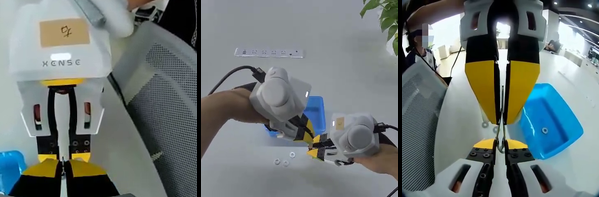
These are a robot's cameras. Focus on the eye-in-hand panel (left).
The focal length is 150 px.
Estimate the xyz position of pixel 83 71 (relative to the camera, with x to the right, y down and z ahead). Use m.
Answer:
(-0.008, -0.014, 0.077)

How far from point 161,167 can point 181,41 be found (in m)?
0.24

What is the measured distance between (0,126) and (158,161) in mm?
315

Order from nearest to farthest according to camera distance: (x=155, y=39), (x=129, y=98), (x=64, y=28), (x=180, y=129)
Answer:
(x=64, y=28)
(x=180, y=129)
(x=155, y=39)
(x=129, y=98)

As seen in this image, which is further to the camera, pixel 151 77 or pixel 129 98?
pixel 129 98

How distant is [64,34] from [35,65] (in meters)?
0.02

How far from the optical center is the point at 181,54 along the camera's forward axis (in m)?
0.24

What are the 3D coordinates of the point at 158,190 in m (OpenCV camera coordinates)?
(0.113, 0.155, 0.213)

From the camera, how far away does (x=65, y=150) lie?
0.24 metres

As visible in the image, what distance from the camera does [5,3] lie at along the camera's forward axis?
0.71 m

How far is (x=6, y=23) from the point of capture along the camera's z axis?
490 millimetres

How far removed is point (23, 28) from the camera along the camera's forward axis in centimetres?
6.9

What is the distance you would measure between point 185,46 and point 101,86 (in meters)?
0.20

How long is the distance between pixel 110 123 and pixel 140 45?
0.17 metres

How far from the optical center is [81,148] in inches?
6.09

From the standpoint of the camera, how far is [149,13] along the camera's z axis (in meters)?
1.76

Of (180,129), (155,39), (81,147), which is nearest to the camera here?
(81,147)

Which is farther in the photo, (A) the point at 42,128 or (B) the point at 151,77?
(B) the point at 151,77

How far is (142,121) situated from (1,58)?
1.311 ft

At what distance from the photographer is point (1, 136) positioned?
22.3 centimetres

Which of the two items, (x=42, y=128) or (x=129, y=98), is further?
(x=129, y=98)

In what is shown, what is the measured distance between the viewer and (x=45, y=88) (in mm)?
136

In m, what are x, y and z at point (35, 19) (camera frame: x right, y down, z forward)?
(-0.033, -0.044, 0.069)
